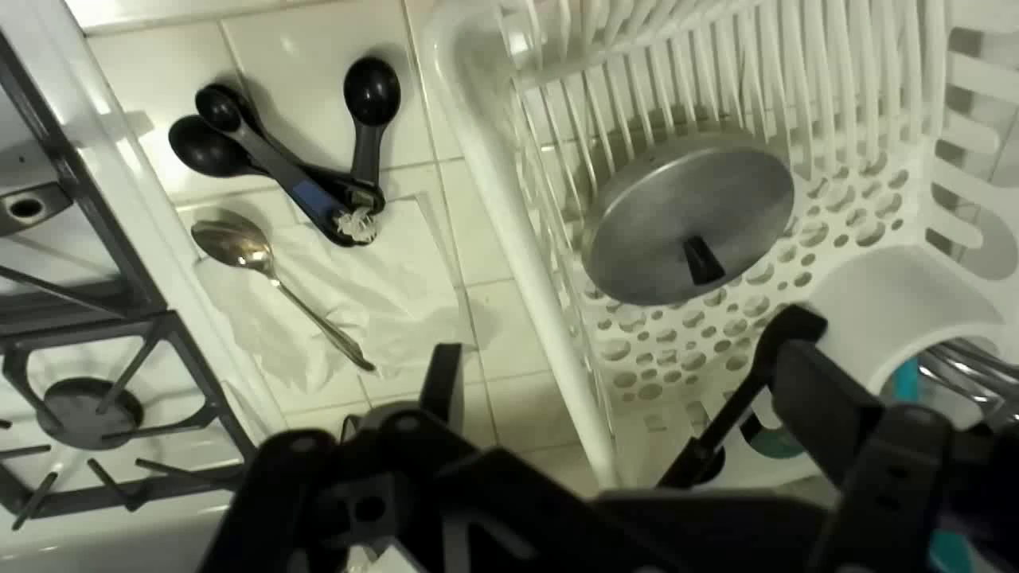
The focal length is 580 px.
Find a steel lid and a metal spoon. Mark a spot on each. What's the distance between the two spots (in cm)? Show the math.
Steel lid: pixel (700, 215), depth ≈ 40.4 cm
Metal spoon: pixel (310, 313), depth ≈ 48.0 cm
Gap across the image ≈ 30.5 cm
Depth gap = 48.0 - 40.4 = 7.6 cm
Total distance = sqrt(gap across the image^2 + depth gap^2) = sqrt(30.5^2 + 7.6^2) = 31.4 cm
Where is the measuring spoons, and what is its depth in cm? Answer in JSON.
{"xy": [314, 200], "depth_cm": 41.1}
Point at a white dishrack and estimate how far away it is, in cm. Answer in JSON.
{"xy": [509, 231], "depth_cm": 33.1}
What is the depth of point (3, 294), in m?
0.463
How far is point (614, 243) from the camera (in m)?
0.407
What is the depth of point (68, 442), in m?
0.547
